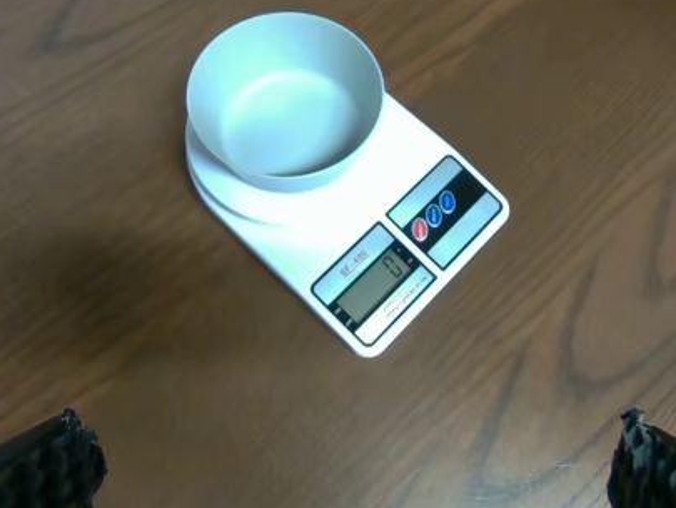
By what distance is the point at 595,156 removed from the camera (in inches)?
16.22

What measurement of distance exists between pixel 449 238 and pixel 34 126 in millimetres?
323

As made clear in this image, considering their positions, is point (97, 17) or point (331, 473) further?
point (97, 17)

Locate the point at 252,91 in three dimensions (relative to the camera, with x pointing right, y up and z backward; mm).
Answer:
(-58, 112, -377)

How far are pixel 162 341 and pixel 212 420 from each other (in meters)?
0.062

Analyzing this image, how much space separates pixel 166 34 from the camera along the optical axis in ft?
1.474

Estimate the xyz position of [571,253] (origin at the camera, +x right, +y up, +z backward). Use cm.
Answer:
(16.9, 0.0, -38.5)

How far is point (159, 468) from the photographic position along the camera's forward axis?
0.337 meters

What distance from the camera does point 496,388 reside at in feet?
1.158

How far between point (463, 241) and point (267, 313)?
14.3 centimetres

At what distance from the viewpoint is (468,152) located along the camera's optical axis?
413 mm

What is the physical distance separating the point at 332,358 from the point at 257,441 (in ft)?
0.232

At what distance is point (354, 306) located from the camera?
1.161ft

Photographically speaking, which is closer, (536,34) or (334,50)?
(334,50)

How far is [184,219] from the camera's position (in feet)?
1.291

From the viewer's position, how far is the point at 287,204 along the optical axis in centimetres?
35.9

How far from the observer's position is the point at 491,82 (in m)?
0.434

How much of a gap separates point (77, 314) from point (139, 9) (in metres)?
0.260

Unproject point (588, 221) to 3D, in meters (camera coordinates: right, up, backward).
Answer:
(0.186, 0.024, -0.394)

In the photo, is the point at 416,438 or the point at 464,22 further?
the point at 464,22

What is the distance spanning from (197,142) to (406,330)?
18.8cm
